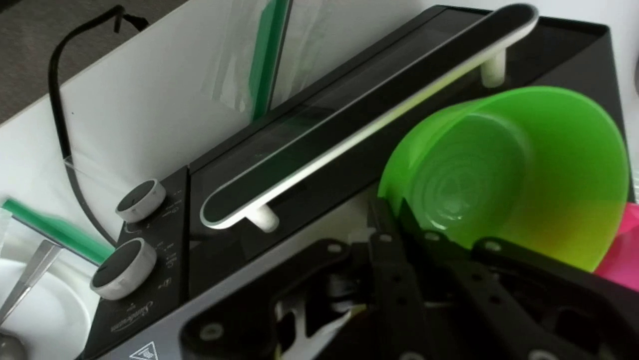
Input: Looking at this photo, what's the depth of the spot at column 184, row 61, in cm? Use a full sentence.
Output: The spot at column 184, row 61 is at a depth of 35.0 cm.
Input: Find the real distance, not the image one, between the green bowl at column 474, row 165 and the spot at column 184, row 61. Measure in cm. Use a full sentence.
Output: distance from the green bowl at column 474, row 165 to the spot at column 184, row 61 is roughly 28.1 cm
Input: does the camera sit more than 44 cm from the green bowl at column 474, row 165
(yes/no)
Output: no
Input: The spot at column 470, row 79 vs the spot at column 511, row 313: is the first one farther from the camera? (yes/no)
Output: yes
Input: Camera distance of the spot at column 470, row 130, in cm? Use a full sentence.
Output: The spot at column 470, row 130 is at a depth of 19.9 cm.
